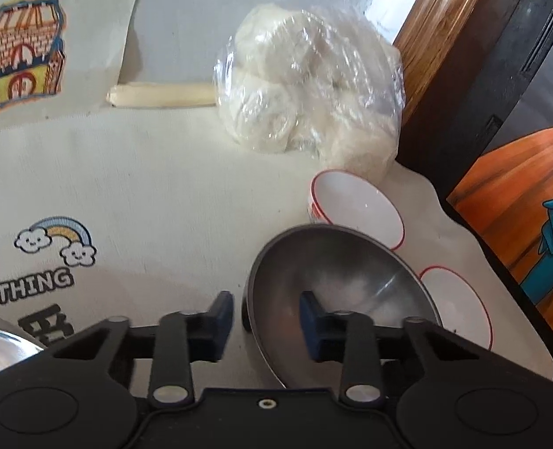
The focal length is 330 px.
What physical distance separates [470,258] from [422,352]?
0.334 m

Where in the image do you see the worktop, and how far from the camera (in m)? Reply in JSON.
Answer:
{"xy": [176, 190], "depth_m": 0.251}

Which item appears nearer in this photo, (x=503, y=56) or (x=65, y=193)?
(x=65, y=193)

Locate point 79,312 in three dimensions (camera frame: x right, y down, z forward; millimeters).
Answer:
(-111, 50, 158)

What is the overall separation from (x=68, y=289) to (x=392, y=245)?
234 mm

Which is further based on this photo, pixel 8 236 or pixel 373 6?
pixel 373 6

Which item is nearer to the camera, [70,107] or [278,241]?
[278,241]

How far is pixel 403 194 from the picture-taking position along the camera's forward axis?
37.6 cm

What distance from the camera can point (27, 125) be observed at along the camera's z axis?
0.226 m

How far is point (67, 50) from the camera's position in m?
0.219

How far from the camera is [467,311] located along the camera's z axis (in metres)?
0.241

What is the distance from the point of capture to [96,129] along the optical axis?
25.8cm

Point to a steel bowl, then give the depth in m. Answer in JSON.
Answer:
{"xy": [334, 283], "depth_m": 0.208}

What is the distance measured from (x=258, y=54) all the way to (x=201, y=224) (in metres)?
0.154

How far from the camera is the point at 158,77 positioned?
310 millimetres

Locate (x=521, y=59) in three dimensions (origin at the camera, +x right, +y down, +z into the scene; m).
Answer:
(0.456, -0.302, 0.425)

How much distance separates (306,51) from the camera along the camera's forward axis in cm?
26.0

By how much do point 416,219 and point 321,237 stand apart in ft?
0.664

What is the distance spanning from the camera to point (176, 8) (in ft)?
0.852
